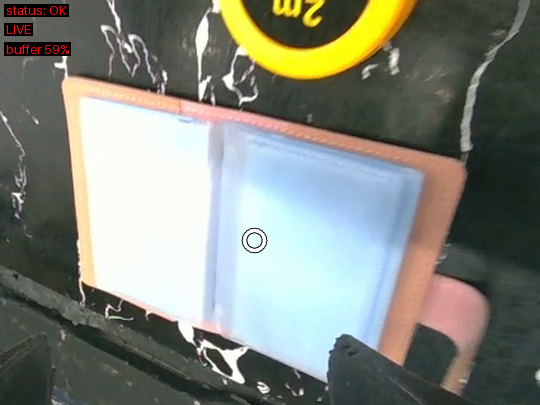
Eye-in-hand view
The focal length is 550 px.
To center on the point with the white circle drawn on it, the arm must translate right.
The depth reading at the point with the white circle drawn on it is 21.4 centimetres.
